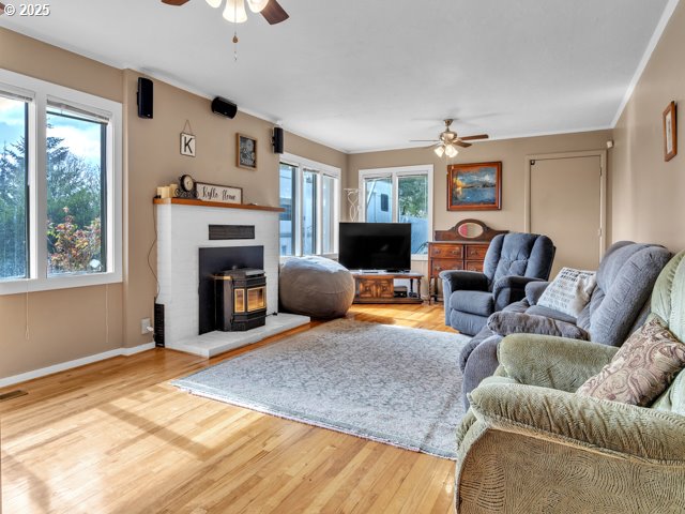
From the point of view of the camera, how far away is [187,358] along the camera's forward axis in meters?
3.54

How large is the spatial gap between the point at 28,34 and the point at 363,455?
3.51 m

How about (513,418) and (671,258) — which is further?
(671,258)

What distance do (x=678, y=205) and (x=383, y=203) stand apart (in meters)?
4.89

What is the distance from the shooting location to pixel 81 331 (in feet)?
10.9

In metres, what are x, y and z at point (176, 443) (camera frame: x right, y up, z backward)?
(-0.84, -0.94, -2.11)

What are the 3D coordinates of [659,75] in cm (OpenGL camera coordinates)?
(219, 125, -290)

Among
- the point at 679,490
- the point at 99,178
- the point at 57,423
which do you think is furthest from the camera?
the point at 99,178

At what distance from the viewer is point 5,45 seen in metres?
2.83

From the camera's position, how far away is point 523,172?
5965 mm

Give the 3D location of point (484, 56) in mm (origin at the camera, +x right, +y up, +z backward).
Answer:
(1115, 1577, -3299)

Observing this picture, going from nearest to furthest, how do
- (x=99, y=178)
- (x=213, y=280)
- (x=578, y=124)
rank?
(x=99, y=178)
(x=213, y=280)
(x=578, y=124)

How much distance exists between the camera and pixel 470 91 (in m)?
4.12

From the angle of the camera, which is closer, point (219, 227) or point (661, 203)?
point (661, 203)

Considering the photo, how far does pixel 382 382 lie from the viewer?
296 cm

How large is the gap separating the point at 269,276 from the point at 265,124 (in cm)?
187

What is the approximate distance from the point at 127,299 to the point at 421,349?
2603 millimetres

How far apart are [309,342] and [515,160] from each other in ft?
13.4

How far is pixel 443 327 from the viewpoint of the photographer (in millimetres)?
4734

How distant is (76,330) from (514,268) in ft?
13.0

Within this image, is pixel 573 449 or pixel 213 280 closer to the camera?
pixel 573 449

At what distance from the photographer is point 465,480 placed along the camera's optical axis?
117 centimetres

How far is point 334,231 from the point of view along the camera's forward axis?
7090mm
